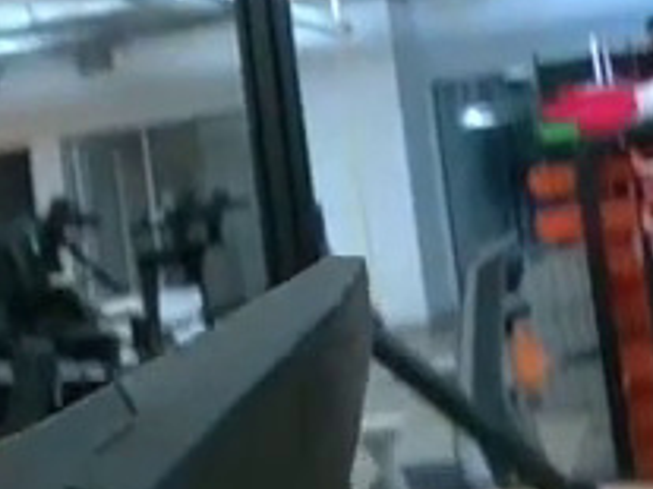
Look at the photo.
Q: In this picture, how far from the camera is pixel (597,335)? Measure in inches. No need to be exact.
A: Approx. 105in
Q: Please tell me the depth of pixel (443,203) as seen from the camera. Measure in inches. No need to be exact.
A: Approx. 177in
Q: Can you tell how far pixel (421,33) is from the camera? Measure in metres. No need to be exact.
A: Approx. 4.50m
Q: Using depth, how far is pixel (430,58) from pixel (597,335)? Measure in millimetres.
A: Approx. 2125mm
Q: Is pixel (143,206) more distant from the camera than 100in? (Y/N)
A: Y
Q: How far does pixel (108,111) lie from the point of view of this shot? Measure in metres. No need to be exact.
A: Approx. 4.84m
